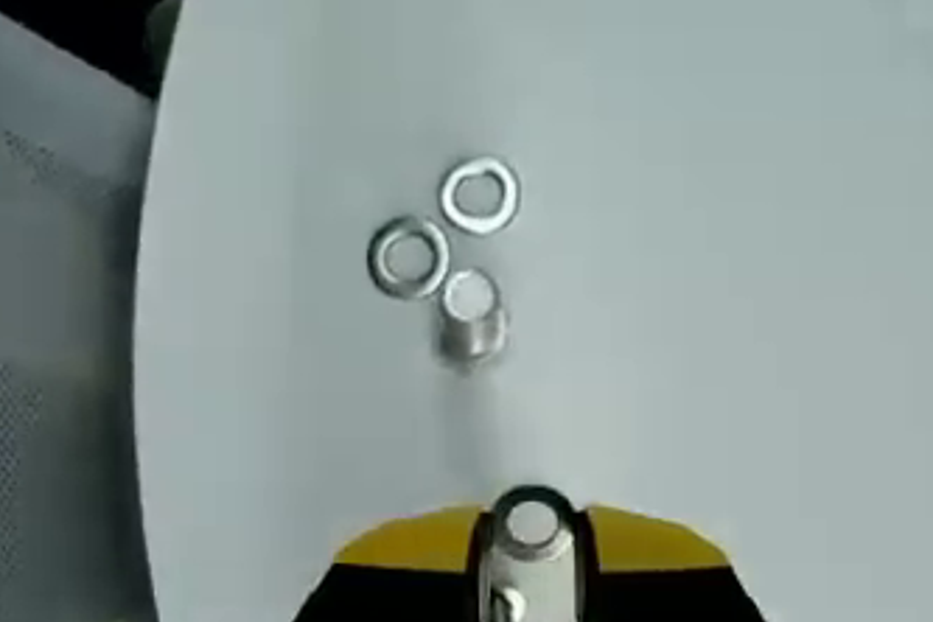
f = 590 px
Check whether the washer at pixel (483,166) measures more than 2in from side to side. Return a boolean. False
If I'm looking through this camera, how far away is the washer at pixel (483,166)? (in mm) About 273mm.
